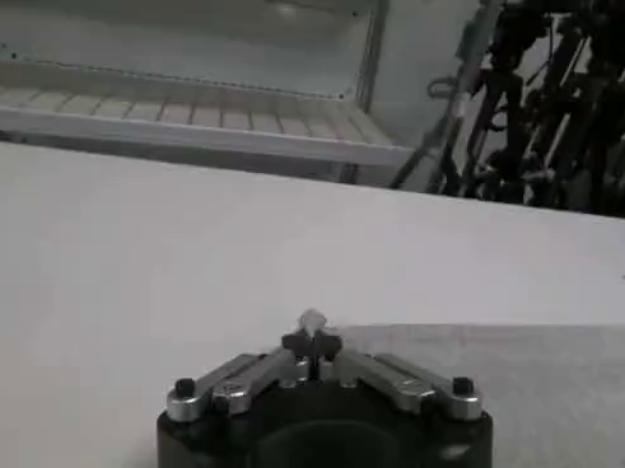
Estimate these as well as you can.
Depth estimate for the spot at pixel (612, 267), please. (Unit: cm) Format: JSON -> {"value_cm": 39.6}
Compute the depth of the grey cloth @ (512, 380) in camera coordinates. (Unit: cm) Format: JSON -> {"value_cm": 24.2}
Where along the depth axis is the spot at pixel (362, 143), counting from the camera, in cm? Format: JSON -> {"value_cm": 81.6}
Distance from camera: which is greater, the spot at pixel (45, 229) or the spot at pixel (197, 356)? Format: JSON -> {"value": "spot at pixel (45, 229)"}
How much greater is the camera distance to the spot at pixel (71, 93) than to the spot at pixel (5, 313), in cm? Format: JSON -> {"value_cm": 59.2}
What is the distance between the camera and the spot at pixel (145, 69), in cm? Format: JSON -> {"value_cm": 101.5}
